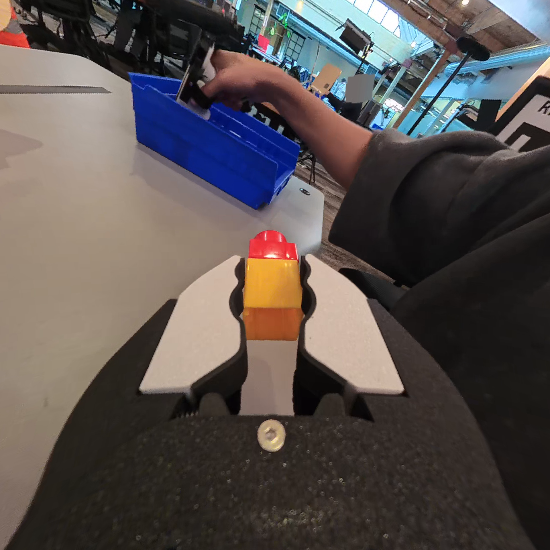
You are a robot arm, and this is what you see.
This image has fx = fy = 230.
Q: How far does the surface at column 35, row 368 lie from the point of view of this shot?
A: Close to 165 mm.
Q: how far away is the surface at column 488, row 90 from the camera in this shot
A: The camera is 4441 mm from the surface at column 488, row 90.
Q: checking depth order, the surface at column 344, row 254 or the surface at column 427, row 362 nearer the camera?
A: The surface at column 427, row 362 is nearer.
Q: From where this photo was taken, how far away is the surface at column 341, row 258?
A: That's 1956 mm.
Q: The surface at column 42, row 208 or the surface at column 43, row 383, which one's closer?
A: Looks like the surface at column 43, row 383.
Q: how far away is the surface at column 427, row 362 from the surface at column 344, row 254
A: Best guess: 2065 mm.
